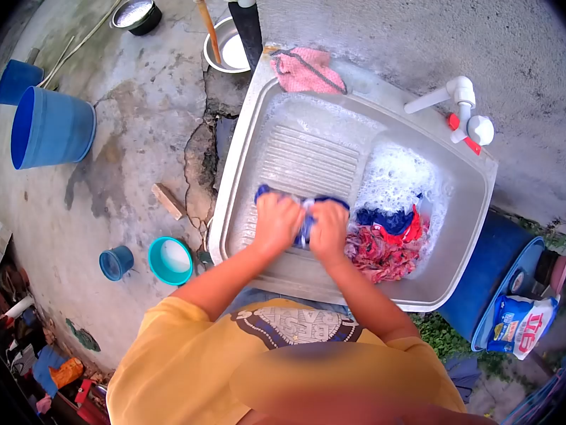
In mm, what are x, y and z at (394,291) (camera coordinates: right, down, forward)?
(402, 287, 678)

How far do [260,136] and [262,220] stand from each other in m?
0.197

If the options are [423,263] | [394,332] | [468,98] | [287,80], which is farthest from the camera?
[423,263]

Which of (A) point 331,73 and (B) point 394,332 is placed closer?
(B) point 394,332

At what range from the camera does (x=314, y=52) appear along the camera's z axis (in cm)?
35.9

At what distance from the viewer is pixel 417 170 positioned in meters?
0.616

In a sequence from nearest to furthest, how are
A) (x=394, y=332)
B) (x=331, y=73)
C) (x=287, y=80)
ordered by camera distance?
(x=394, y=332) → (x=331, y=73) → (x=287, y=80)

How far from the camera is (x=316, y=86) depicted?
1.281ft

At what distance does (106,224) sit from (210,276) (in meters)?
1.495

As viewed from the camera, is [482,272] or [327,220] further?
[482,272]

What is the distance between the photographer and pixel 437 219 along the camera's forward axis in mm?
649

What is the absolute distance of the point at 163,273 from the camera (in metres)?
1.251

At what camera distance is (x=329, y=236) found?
0.439 metres

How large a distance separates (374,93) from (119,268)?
1.641m

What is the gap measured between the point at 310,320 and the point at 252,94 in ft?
1.413

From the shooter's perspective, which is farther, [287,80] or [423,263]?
[423,263]

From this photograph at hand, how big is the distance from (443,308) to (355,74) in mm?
897

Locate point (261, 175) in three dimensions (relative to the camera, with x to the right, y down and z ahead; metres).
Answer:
(-0.051, -0.086, 0.500)

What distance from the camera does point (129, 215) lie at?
1.311 metres

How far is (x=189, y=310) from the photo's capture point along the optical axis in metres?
0.315

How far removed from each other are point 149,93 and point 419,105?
1556mm

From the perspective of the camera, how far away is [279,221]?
0.435m

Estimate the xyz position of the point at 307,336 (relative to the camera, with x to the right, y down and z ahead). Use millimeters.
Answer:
(34, 175, 271)
